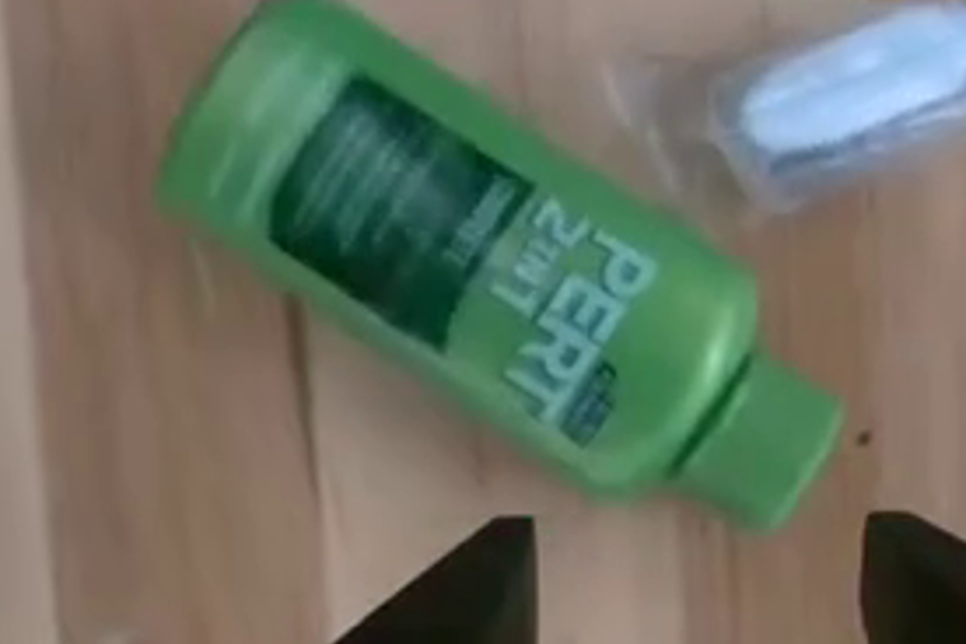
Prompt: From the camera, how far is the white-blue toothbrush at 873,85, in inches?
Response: I'd say 6.4 inches.

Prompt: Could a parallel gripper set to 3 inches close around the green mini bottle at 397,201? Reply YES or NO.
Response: YES.

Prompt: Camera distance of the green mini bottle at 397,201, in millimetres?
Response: It's 146 millimetres away.

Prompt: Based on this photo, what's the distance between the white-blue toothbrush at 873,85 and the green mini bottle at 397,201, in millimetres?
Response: About 70 millimetres apart.

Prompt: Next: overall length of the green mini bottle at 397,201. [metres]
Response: Estimated 0.094 metres.

